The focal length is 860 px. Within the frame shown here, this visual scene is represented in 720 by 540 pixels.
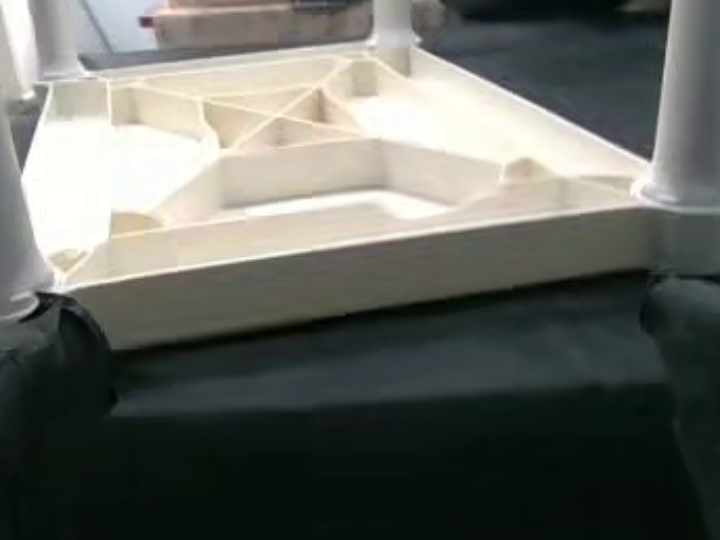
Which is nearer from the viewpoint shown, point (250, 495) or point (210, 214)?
point (250, 495)

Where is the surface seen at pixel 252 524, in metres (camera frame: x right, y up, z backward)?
(-0.039, -0.091, -0.306)

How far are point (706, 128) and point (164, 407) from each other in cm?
26.2

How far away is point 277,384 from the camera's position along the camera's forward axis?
32.6cm

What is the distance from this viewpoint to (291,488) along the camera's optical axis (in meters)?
0.306

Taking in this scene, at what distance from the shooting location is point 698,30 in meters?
0.375

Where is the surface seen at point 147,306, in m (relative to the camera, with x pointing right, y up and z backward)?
(-0.084, -0.015, -0.335)

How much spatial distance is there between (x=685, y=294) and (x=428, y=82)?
0.653m

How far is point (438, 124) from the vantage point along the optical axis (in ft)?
2.080

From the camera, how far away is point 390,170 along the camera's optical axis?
1.740 feet

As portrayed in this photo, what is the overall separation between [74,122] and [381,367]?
0.474m

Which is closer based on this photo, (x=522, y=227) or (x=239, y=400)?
(x=239, y=400)

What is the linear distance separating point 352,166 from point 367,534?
0.875 ft

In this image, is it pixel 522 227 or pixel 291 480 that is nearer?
pixel 291 480

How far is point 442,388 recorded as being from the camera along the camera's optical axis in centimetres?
32.7

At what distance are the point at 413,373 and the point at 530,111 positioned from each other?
10.59 inches

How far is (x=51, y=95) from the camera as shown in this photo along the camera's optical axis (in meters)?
0.710

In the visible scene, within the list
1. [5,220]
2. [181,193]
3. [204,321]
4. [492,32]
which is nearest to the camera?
[5,220]

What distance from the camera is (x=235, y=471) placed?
0.305 m

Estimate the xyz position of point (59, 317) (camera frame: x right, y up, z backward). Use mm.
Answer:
(-37, -6, -104)

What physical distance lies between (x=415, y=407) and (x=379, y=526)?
1.75 inches

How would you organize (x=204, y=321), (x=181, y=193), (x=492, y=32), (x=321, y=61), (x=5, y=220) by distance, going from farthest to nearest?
(x=492, y=32) > (x=321, y=61) > (x=181, y=193) > (x=204, y=321) > (x=5, y=220)

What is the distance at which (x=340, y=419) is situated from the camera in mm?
313
